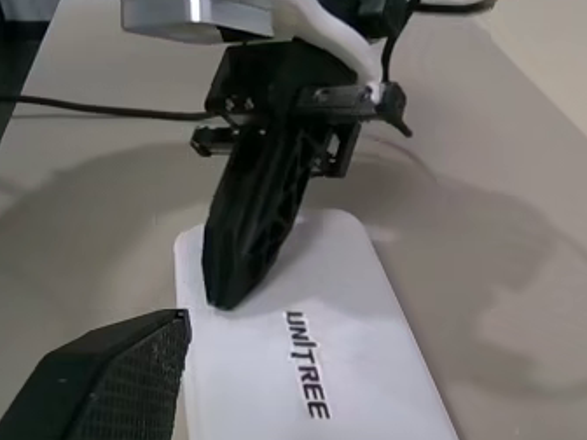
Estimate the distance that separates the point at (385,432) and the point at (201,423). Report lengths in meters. ~0.062 meters
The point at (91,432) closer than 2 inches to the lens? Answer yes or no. No
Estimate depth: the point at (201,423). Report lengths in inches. ~9.2 inches
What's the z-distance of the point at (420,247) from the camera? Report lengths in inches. ~13.4 inches
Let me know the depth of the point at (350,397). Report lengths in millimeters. ~241 millimeters
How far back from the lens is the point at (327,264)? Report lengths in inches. ~11.9 inches
